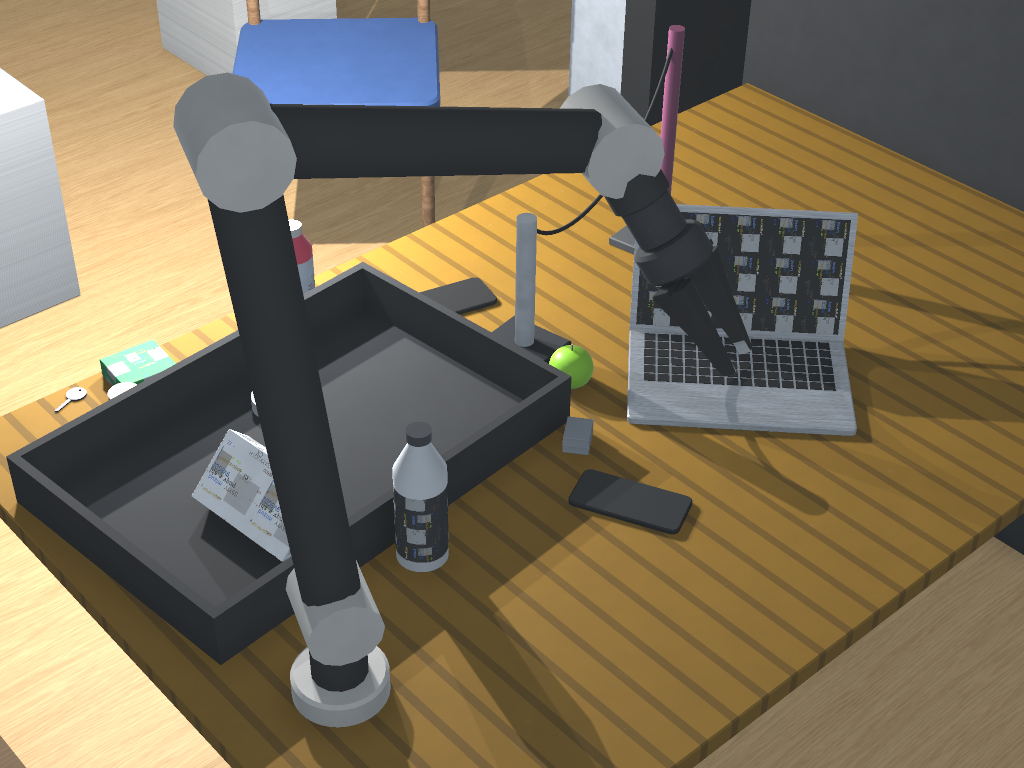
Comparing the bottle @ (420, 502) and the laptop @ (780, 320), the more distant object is the laptop.
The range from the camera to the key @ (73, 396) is 2.15 metres.
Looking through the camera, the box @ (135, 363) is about 2.17 metres away.
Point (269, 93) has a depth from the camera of 3.28 metres.
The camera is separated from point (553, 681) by 1.76 metres.
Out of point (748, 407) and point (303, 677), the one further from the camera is point (748, 407).
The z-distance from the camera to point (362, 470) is 2.04 metres.
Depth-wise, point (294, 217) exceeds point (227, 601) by 2.01 metres.
